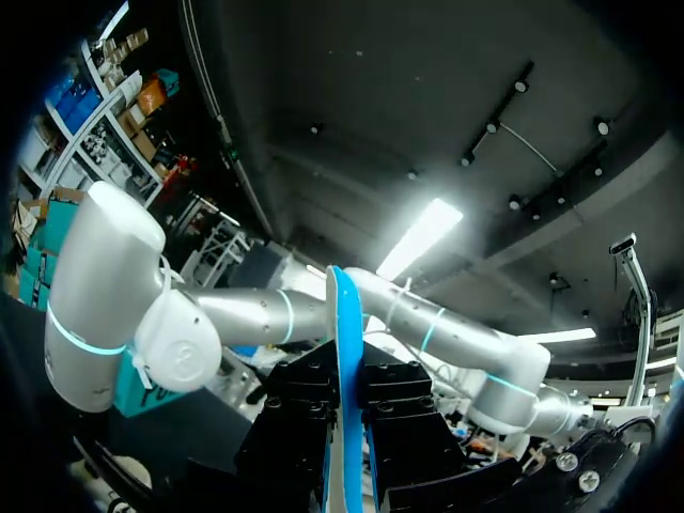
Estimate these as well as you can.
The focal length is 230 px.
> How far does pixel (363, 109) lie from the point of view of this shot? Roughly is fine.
1.9 m
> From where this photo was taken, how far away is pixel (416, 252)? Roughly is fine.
2.8 m
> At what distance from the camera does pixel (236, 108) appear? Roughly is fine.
2.0 m
